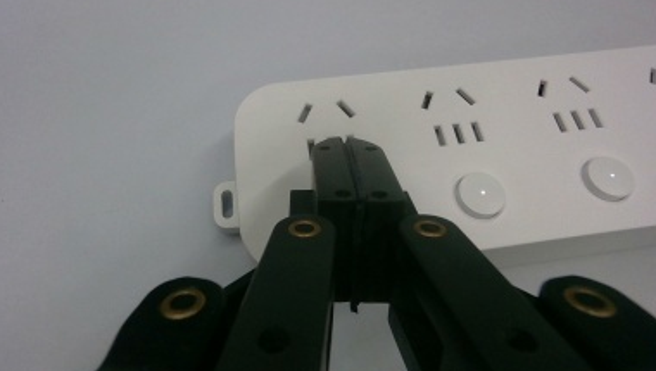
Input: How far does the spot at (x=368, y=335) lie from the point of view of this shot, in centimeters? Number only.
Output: 13
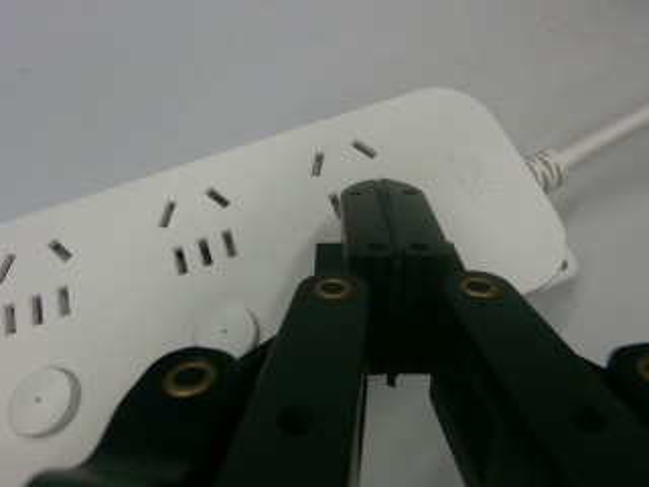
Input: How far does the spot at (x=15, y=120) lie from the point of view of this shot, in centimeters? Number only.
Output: 18
